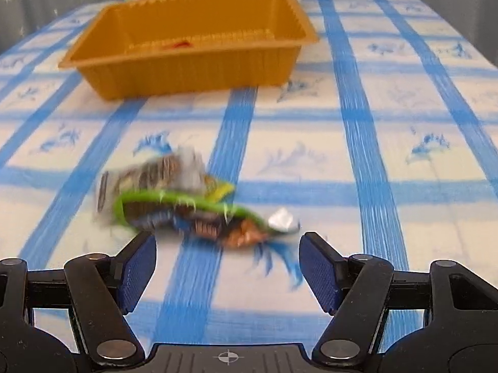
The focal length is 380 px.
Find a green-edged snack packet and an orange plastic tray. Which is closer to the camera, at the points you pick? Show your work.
Green-edged snack packet: pixel (232, 227), depth ≈ 22.6 cm
Orange plastic tray: pixel (235, 22), depth ≈ 53.1 cm
Comparison: 22.6 < 53.1
Closer to the camera: green-edged snack packet
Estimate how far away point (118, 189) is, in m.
0.264
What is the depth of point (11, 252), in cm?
24.4
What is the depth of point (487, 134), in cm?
30.4
